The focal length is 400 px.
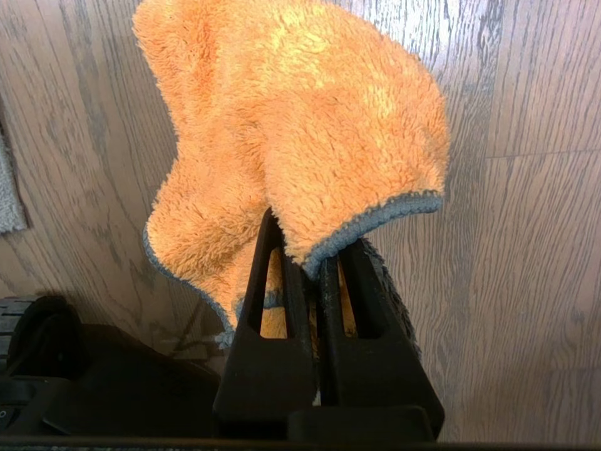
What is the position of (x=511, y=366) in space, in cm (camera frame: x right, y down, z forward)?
(28.2, 19.0, 55.6)

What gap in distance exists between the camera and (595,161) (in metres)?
0.443

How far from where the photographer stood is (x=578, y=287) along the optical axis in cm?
50.8

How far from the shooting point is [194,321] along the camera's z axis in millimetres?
535

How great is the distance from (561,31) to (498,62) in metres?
0.060

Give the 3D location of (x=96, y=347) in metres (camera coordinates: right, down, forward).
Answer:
(-0.284, 0.171, 0.540)

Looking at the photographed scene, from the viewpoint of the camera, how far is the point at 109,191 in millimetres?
462

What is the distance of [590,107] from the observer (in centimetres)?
42.0

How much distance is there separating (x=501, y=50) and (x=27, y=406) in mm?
547

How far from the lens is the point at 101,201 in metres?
0.467

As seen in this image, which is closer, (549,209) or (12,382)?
(12,382)

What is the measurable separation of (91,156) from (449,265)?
0.435 metres

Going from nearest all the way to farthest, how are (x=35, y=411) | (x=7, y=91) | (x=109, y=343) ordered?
(x=35, y=411), (x=7, y=91), (x=109, y=343)

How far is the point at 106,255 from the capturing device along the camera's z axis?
49.6cm

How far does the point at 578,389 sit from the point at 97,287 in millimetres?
673

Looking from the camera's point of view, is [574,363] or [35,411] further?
[574,363]

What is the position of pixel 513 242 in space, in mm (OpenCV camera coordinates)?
(244, 19, 478)

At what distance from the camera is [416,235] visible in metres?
0.475

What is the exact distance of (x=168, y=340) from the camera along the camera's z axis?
54.8 cm

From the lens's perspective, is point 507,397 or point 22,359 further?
point 507,397

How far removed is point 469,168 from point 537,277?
0.556ft

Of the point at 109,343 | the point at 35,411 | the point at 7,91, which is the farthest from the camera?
the point at 109,343

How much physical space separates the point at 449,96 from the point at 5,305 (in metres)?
0.542
